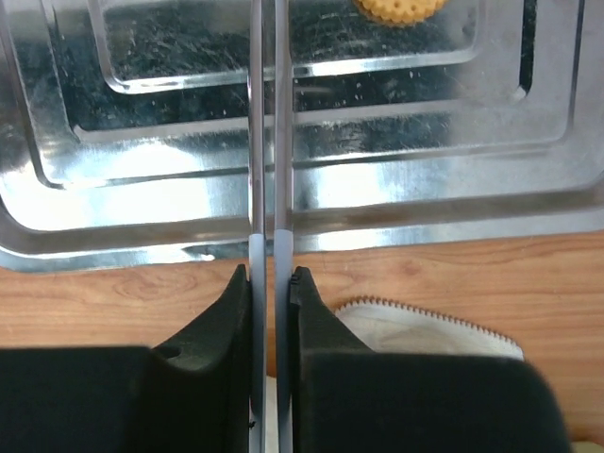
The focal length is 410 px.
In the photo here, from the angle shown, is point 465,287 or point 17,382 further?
point 465,287

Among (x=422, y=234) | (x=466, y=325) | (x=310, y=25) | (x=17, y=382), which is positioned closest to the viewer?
(x=17, y=382)

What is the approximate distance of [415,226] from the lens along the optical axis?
0.205 metres

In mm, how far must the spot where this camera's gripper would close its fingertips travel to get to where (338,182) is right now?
74

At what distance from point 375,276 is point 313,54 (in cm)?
11.7

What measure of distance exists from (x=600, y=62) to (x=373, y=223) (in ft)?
0.423

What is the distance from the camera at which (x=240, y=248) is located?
207 mm

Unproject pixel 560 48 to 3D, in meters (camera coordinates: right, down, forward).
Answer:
(0.120, -0.083, 0.188)

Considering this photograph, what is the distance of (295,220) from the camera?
207mm

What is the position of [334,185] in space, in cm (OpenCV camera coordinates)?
(1.6, -2.1, 20.5)

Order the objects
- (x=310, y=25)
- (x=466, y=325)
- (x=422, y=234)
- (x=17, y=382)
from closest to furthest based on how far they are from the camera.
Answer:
(x=17, y=382) → (x=310, y=25) → (x=422, y=234) → (x=466, y=325)

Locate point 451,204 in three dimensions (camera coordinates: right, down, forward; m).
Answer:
(0.076, -0.011, 0.206)

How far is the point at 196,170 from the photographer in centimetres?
20.2

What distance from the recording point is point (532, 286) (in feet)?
0.726

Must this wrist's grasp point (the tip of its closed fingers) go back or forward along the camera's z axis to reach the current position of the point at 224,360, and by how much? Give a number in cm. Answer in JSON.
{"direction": "back", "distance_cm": 7.9}

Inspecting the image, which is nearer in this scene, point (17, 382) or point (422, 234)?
point (17, 382)

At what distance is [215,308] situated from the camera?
10.3cm

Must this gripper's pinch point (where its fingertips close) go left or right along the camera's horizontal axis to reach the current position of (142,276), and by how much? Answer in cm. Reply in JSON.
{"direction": "left", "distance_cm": 7.8}

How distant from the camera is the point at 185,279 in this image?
21.9 cm

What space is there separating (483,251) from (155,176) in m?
0.175

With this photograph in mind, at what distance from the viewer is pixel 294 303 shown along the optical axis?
10.7 cm

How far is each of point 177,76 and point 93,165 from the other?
6.2 centimetres

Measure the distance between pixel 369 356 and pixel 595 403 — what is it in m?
0.282

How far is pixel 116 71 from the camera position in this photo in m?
0.189

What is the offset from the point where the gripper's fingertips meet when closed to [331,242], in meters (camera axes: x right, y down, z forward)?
(0.024, -0.011, 0.056)

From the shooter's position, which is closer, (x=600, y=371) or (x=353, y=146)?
(x=353, y=146)

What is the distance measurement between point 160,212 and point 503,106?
0.177 meters
